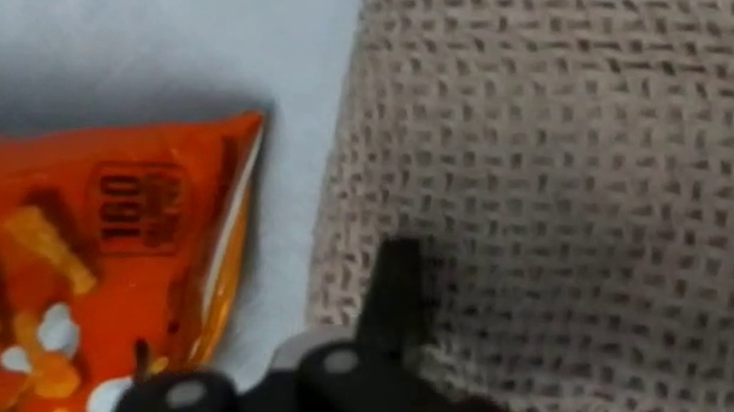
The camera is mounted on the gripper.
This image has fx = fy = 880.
> The point at (368,75) and the cloth at pixel (630,109): distance in centimetres? Number only.
4.6
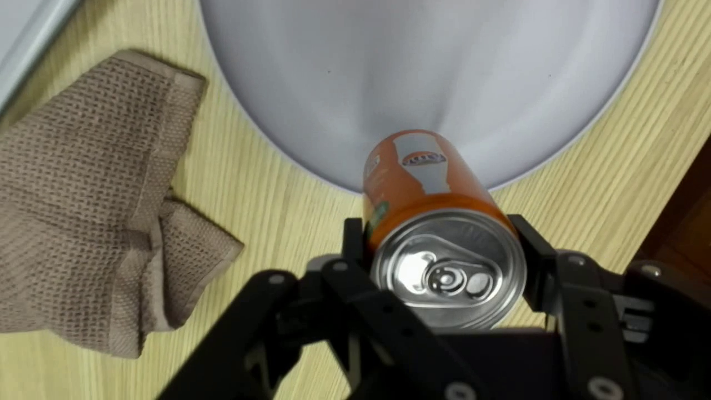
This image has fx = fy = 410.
> The brown cloth at pixel (111,222) and the orange can at pixel (439,222): distance in centimetres? Number only.
22.6
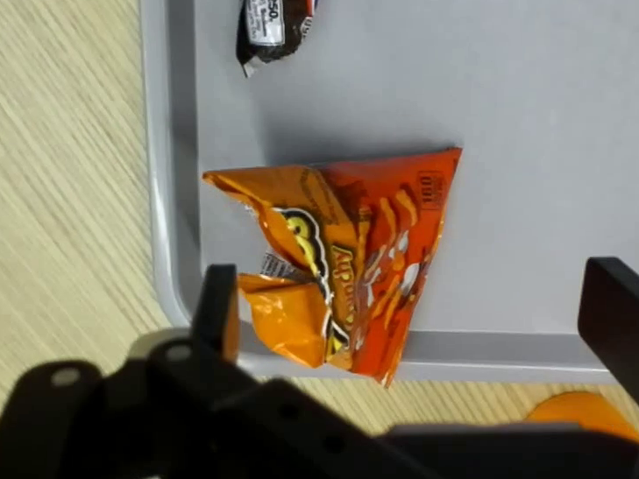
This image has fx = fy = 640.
> The orange snack bag at pixel (367,256) and the point at (122,85): distance in centimetres? Number only.
13.4
